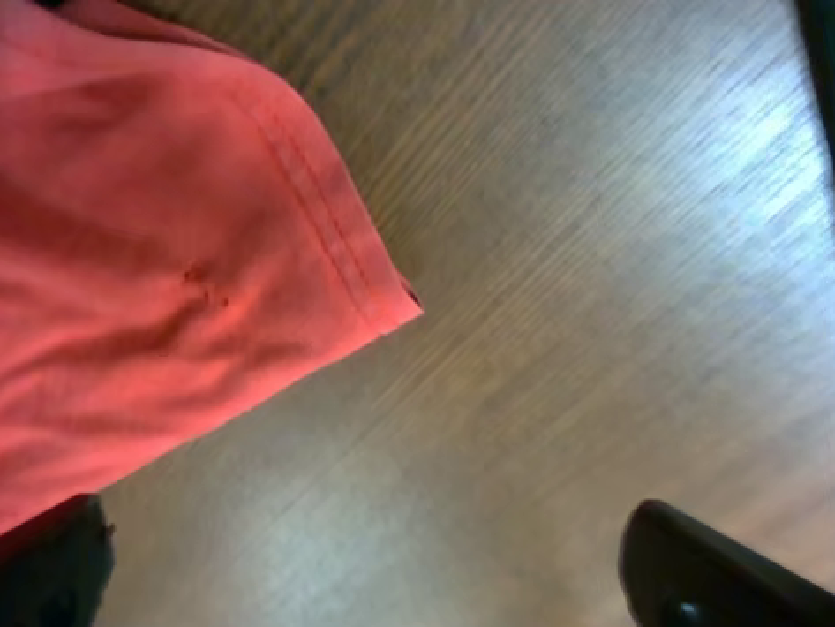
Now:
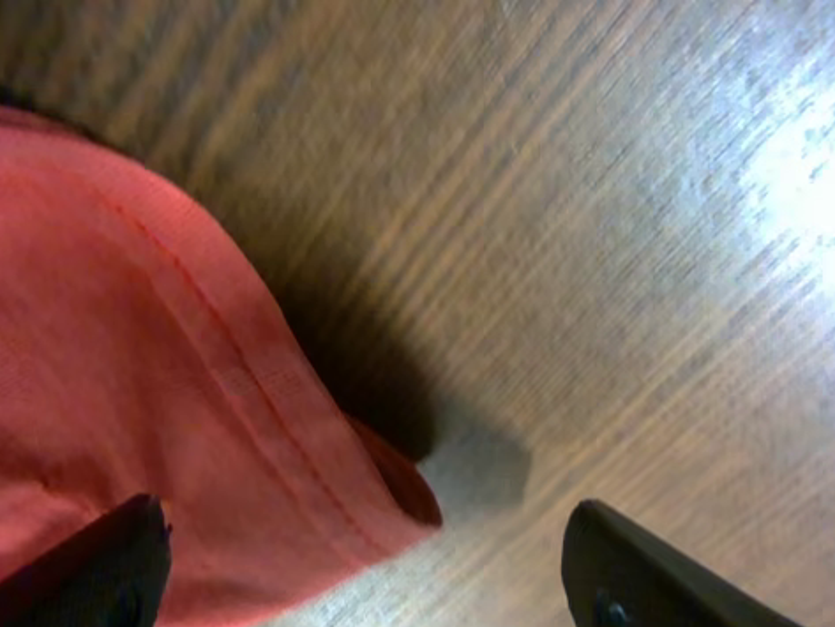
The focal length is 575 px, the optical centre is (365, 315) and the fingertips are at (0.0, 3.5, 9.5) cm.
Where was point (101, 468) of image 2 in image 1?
[223, 267]
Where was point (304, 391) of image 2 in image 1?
[358, 215]
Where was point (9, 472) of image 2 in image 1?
[166, 268]
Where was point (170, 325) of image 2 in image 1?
[283, 176]
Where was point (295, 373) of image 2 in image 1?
[354, 205]
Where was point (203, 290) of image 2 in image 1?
[306, 157]
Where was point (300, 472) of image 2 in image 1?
[349, 264]
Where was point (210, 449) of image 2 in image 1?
[293, 254]
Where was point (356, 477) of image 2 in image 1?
[382, 267]
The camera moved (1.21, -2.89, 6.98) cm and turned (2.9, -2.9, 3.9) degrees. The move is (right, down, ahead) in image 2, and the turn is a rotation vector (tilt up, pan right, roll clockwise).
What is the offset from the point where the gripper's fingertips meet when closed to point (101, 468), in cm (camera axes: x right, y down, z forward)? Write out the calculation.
Same point in image 1: (223, 267)
Lens distortion: small
Without the rotation = (223, 267) rotated by (-2.9, 2.9, -3.9) degrees = (252, 305)
Disparity in y = 305 − 468 = -163 px
Pixels from centre = 305 − 315 = -10 px
Depth = (focal length × move down − pixels from centre × move ahead) ÷ disparity = (575 × (-2.89) − (-10) × 6.98) ÷ (-163) = (-1661.75 − (-69.8)) ÷ (-163) = -1591.95 ÷ (-163) = 9.8 cm
Right of the camera = (x − centre x) × depth ÷ focal length = (101 − 365) × 9.8 ÷ 575 = -4.5 cm
Down from the camera = (y − centre y) × depth ÷ focal length = (468 − 315) × 9.8 ÷ 575 = 2.6 cm
Offset = (right, down, depth) − fingertips = (-4.5, 2.6, 9.8) − (0.0, 3.5, 9.5) = (-4.5, -0.9, 0.3) cm
Between the fingers? maybe
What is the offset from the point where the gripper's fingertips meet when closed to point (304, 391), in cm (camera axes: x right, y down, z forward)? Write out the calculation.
Same point in image 1: (358, 215)
Lens distortion: small
Without the rotation = (358, 215) rotated by (-2.9, 2.9, -3.9) degrees = (381, 244)
Disparity in y = 244 − 391 = -147 px
Pixels from centre = 244 − 315 = -71 px
Depth = (focal length × move down − pixels from centre × move ahead) ÷ disparity = (575 × (-2.89) − (-71) × 6.98) ÷ (-147) = (-1661.75 − (-495.58)) ÷ (-147) = -1166.17 ÷ (-147) = 7.9 cm
Right of the camera = (x − centre x) × depth ÷ focal length = (304 − 365) × 7.9 ÷ 575 = -0.8 cm
Down from the camera = (y − centre y) × depth ÷ focal length = (391 − 315) × 7.9 ÷ 575 = 1.0 cm
Offset = (right, down, depth) − fingertips = (-0.8, 1.0, 7.9) − (0.0, 3.5, 9.5) = (-0.8, -2.5, -1.6) cm
Between the fingers? no
